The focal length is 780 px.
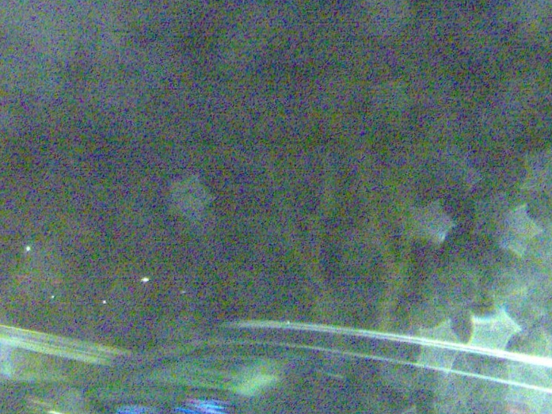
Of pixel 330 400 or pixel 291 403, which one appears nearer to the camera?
pixel 330 400

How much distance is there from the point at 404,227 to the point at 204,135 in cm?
843

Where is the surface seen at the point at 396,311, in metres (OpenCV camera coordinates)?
(2.00, 1.67, 12.91)

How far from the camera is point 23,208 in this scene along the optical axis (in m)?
19.2

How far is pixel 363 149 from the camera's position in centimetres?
1443

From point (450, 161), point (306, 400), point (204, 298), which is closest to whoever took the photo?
point (306, 400)

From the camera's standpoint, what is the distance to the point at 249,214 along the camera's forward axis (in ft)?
50.9

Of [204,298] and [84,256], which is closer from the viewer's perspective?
[204,298]

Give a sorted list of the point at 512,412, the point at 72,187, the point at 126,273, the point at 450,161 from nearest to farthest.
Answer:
1. the point at 512,412
2. the point at 126,273
3. the point at 72,187
4. the point at 450,161

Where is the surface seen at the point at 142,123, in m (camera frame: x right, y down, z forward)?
(-3.58, -2.12, 21.13)

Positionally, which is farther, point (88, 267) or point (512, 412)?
point (88, 267)

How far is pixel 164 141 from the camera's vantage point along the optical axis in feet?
65.5

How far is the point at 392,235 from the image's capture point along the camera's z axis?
1387 centimetres

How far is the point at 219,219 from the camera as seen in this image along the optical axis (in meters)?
15.6

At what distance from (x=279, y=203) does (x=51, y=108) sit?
25018 mm

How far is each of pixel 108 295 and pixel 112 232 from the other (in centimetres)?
336

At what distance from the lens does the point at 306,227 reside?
16439 millimetres

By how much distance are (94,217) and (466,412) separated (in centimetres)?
1754

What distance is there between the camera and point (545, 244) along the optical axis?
40.2ft

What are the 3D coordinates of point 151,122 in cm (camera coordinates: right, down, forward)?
(-331, -213, 2109)

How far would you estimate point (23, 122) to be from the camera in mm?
40074

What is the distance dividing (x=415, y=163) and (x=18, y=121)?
3056cm

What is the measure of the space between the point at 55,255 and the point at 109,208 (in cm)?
272
